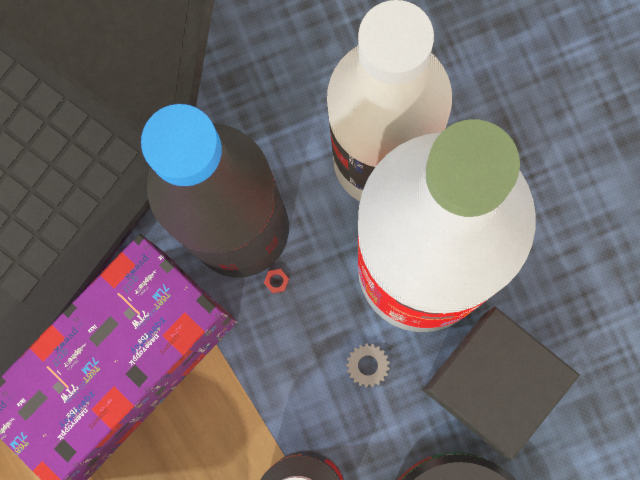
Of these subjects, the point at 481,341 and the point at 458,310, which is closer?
the point at 458,310

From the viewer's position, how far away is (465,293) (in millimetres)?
471

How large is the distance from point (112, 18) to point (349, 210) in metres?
0.18

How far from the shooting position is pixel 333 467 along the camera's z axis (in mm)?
614

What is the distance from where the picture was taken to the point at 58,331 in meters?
0.60

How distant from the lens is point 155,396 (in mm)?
626

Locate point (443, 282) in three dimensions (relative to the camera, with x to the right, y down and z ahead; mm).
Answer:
(50, 17, 463)

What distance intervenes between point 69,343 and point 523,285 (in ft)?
0.86

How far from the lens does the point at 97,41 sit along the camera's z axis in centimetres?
62.0

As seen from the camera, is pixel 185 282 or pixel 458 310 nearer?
pixel 458 310

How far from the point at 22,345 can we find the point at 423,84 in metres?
0.30

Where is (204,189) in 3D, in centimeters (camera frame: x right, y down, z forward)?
(-4.9, -2.1, 47.8)

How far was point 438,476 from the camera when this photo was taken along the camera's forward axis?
0.62 metres

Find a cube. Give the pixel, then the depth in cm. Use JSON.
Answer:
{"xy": [501, 382], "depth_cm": 60.2}

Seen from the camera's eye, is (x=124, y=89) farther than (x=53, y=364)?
Yes

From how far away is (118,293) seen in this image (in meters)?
0.60

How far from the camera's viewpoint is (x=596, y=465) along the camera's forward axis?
0.65 meters

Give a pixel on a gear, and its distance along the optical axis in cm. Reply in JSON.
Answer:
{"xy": [375, 355], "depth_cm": 65.7}

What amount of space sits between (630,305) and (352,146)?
0.22 m
